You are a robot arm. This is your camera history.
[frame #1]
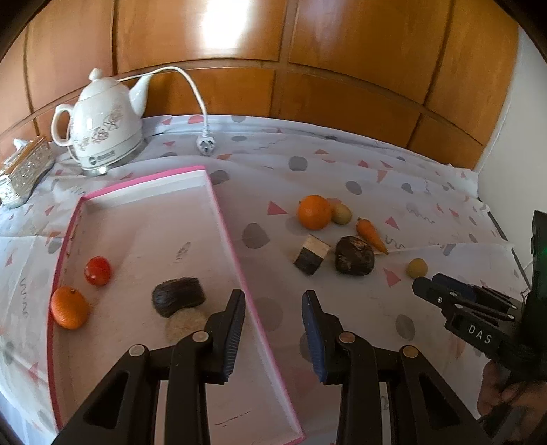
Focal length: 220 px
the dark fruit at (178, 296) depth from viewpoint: 0.133 m.
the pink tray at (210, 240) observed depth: 0.214 m.
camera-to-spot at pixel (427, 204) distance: 0.355 m.
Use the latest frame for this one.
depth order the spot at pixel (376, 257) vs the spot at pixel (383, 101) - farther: The spot at pixel (383, 101).
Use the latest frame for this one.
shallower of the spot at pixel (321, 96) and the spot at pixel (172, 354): The spot at pixel (172, 354).
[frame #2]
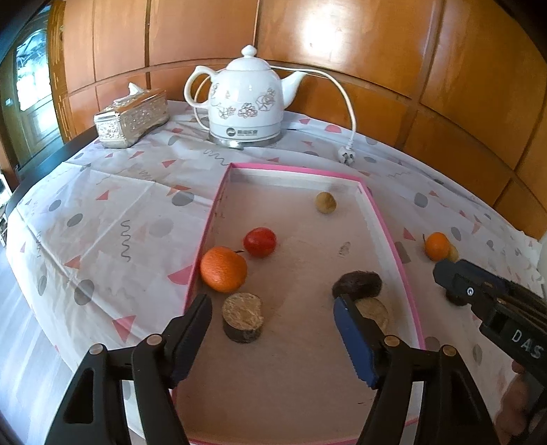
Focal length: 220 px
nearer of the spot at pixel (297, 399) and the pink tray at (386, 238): The spot at pixel (297, 399).
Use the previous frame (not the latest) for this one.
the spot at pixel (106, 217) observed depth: 0.218 m.
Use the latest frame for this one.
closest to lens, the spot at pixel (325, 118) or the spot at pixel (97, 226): The spot at pixel (97, 226).
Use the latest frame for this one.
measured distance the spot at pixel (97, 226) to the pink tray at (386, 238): 0.357 m.
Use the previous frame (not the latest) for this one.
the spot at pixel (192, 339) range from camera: 0.070 m.
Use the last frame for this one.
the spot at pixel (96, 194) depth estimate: 0.261 m.
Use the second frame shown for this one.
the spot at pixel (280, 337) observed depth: 0.153 m.
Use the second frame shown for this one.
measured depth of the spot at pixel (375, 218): 0.239 m.
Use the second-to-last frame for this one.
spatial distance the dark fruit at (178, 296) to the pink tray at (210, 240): 0.087 m.
